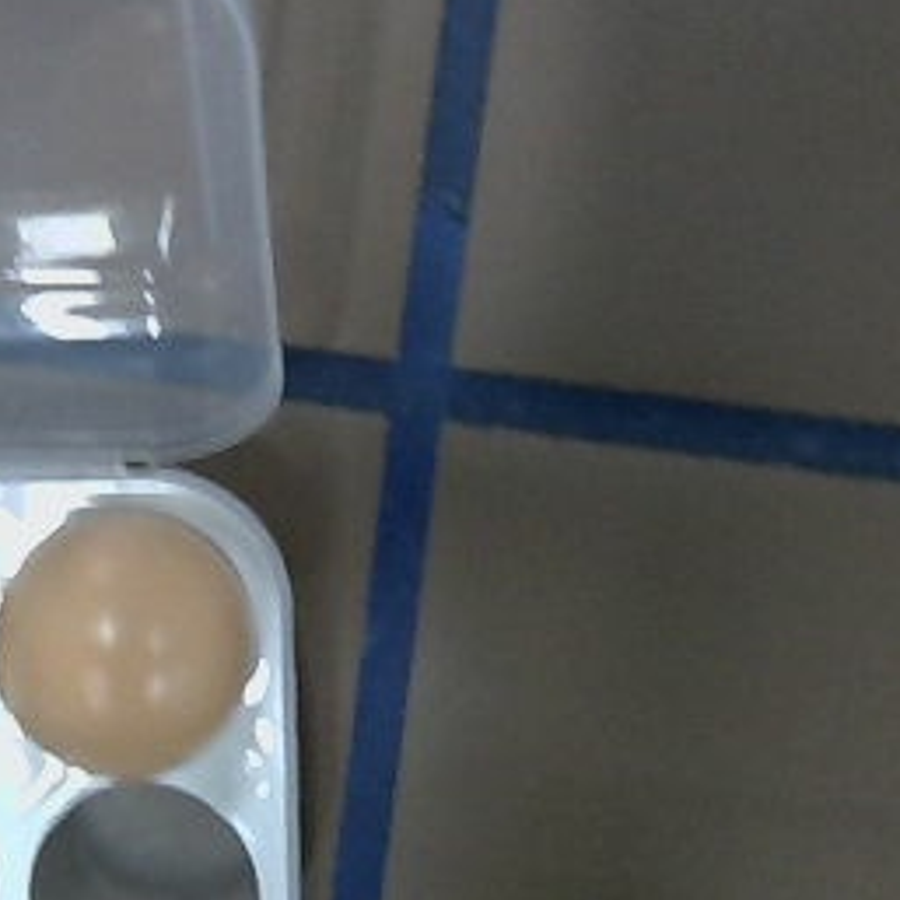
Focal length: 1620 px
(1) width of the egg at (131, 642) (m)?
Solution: 0.04
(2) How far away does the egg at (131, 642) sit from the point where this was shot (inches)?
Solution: 10
